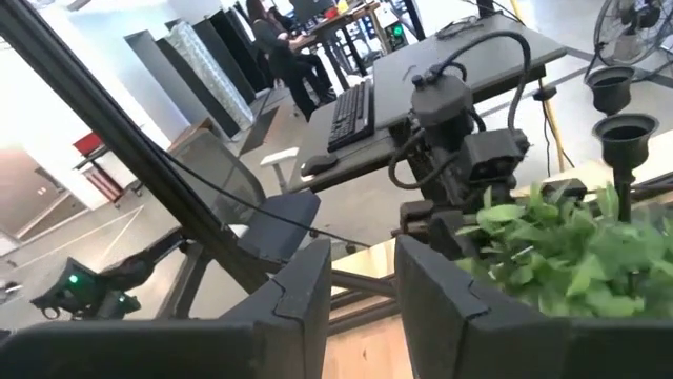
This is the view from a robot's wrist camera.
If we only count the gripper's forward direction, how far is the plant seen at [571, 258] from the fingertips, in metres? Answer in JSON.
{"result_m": 0.102}
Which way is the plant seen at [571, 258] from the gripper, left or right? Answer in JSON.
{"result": "right"}
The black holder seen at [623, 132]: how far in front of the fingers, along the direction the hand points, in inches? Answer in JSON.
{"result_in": 5.1}
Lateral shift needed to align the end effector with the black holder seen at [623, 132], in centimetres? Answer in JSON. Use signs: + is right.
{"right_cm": 18.4}
